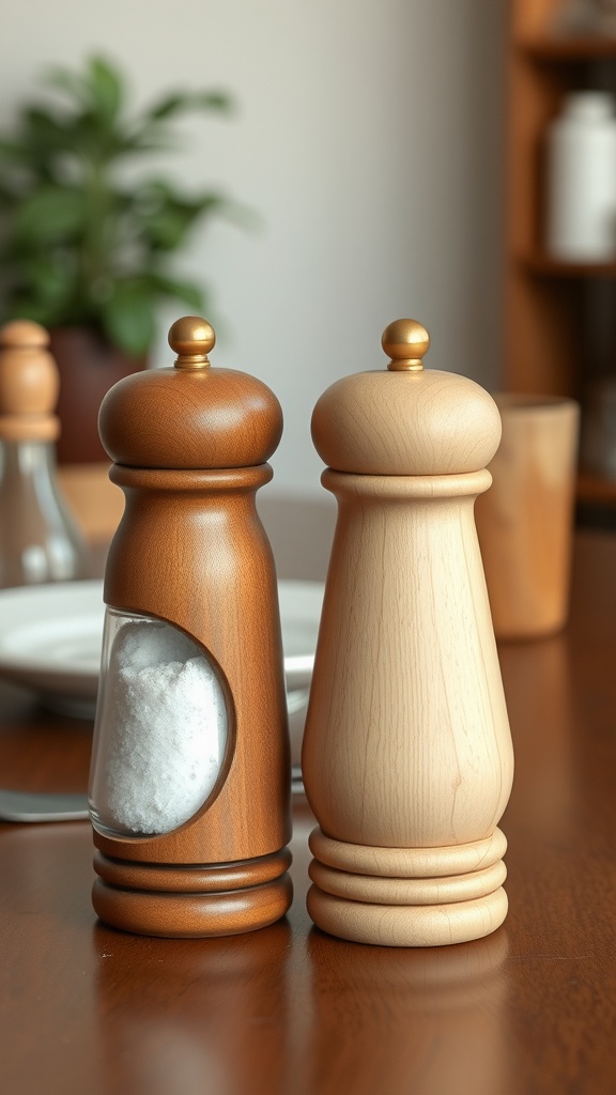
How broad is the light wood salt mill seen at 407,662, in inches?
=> It's about 1.9 in across.
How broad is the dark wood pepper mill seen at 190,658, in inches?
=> It's about 1.8 in across.
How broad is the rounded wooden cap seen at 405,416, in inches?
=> It's about 1.9 in across.
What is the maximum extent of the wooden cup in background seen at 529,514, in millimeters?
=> close to 111 mm
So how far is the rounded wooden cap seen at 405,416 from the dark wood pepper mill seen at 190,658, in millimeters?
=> ~89 mm
